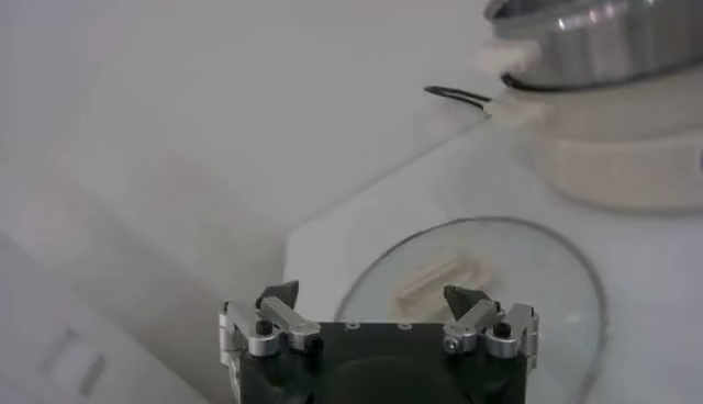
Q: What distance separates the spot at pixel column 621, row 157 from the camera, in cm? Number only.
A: 32
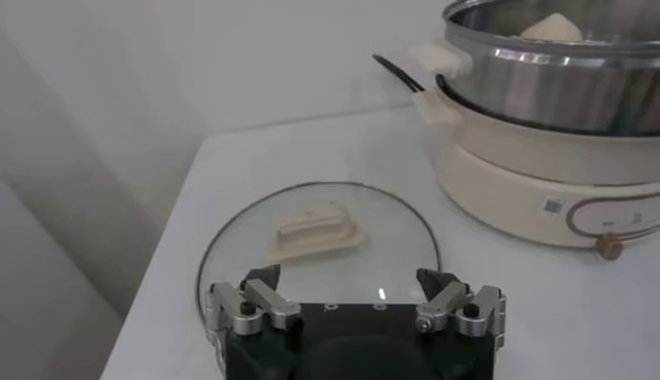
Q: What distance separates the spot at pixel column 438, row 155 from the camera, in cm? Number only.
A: 46
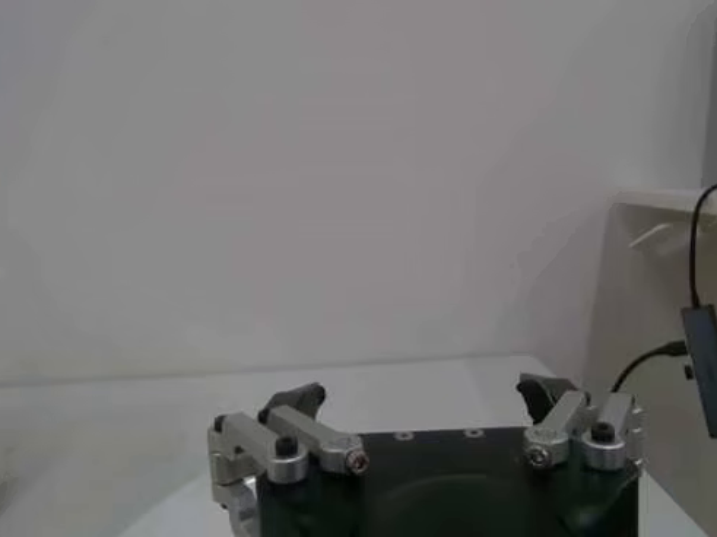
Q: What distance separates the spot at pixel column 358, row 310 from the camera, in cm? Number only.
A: 63
